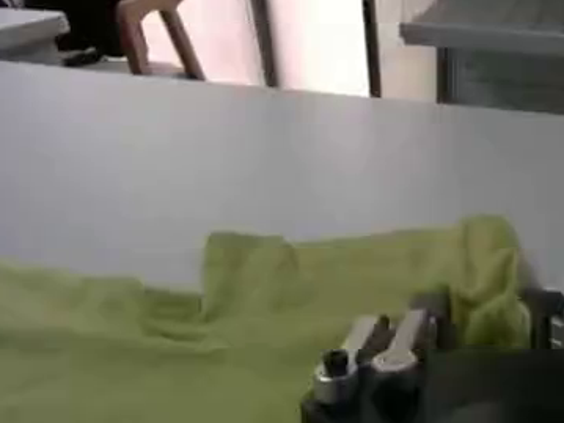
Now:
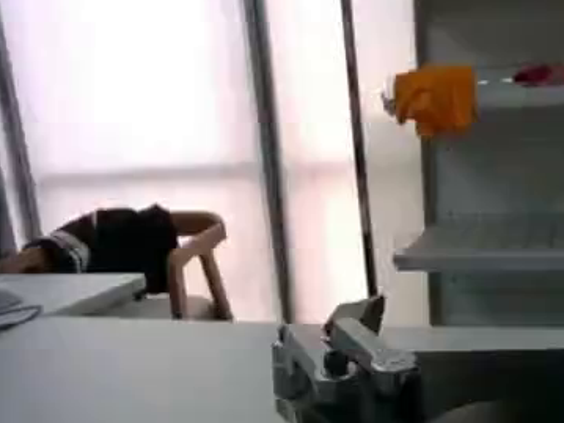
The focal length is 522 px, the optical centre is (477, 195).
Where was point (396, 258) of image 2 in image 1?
[404, 32]
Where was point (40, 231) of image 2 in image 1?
out of view
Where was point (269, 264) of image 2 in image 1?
[249, 33]
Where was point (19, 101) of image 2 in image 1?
out of view
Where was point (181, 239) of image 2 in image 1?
out of view
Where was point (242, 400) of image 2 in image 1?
[173, 193]
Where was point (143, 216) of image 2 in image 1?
out of view
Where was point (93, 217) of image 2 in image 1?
out of view
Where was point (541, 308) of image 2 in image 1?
out of view
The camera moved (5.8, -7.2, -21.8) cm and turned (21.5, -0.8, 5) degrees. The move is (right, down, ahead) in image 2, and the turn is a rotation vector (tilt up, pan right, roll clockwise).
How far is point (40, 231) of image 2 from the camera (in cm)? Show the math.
Match in image 1: out of view, so can't triangulate
Estimated depth ≈ 226.1 cm
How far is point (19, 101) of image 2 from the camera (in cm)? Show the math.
Match in image 1: out of view, so can't triangulate
Estimated depth ≈ 218.6 cm
